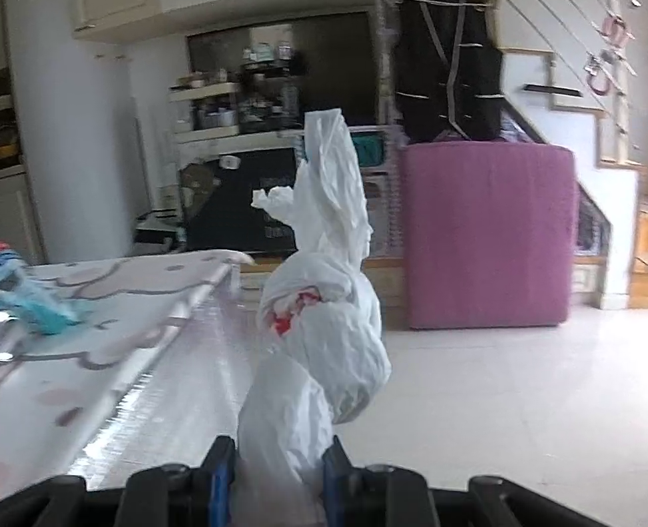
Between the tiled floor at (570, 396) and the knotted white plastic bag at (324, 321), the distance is 1.7 metres.
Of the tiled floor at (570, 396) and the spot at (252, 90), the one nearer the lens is the tiled floor at (570, 396).
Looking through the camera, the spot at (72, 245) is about 2.4 metres away.
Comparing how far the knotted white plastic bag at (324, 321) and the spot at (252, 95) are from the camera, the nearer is the knotted white plastic bag at (324, 321).
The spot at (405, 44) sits 1.8 metres from the camera.
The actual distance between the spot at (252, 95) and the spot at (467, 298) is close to 1.3 metres.
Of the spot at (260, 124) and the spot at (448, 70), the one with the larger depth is the spot at (260, 124).
